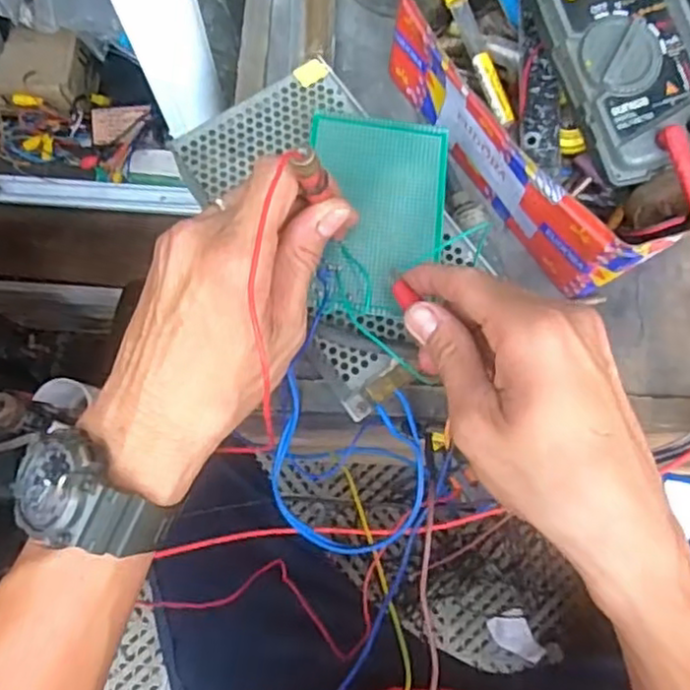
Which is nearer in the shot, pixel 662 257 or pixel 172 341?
pixel 172 341

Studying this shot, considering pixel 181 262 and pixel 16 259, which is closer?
pixel 181 262

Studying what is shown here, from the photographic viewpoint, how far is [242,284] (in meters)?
0.28

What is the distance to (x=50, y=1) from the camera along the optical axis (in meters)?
0.61

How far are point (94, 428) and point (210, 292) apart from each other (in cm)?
8.5

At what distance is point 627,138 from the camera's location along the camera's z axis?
37.0cm

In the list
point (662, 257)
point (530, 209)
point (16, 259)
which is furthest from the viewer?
point (16, 259)

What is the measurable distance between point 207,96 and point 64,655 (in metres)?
0.36

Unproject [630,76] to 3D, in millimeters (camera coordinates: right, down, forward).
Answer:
(163, -153, 373)

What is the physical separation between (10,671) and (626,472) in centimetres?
26.4

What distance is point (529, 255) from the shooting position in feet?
1.48

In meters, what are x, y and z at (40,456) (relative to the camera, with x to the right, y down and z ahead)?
(-0.134, 0.048, 0.304)

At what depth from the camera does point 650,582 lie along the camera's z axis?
0.907ft

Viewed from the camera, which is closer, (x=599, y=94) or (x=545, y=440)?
(x=545, y=440)

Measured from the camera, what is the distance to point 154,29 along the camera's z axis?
1.349ft

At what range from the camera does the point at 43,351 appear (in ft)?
2.15

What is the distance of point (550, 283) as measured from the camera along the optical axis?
17.49 inches

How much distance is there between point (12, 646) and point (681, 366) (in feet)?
1.30

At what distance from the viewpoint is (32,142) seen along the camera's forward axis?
0.73 metres

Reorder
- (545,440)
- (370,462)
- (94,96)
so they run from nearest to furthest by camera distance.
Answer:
(545,440) → (370,462) → (94,96)

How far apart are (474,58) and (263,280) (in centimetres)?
25.0

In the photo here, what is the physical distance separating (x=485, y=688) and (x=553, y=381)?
16.05 inches

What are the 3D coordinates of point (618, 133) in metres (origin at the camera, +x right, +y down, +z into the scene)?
(0.154, -0.119, 0.372)
